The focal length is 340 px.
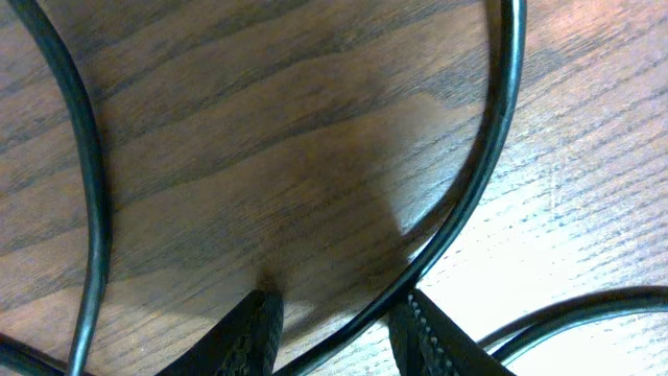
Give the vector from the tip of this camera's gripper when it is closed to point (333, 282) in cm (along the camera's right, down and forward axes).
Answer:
(0.0, -0.8, -0.2)

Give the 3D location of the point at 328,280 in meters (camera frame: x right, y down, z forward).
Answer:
(-0.002, 0.025, 0.093)

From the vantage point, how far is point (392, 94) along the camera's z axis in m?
0.078

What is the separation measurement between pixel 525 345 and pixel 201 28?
4.67 inches

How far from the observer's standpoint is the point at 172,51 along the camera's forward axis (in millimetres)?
75

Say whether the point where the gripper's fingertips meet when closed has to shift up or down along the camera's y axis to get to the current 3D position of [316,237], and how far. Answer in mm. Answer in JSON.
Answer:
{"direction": "up", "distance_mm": 21}

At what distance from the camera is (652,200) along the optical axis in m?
0.085

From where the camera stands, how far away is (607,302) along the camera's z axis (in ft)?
0.310

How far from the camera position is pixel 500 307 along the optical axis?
0.313ft

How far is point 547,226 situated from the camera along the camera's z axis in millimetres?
88

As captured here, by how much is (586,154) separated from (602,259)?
31 mm

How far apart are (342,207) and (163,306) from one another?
5.9 cm

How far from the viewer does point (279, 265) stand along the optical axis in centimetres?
9.2

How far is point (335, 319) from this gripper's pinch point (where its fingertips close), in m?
0.004

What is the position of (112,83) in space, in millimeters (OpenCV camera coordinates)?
(-52, -24, 77)

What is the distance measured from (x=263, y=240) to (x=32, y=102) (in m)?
0.063

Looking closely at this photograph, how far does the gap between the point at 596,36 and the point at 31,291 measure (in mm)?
158

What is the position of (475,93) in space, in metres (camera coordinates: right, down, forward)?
(0.032, -0.022, 0.078)

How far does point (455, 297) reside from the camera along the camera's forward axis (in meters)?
0.094

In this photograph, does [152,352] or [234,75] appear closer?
[234,75]

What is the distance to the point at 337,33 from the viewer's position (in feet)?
0.243

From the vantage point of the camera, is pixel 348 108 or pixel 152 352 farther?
pixel 152 352

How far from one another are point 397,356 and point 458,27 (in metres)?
0.079

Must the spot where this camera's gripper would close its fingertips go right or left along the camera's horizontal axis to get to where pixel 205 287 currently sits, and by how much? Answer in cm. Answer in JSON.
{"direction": "left", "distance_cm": 3.5}
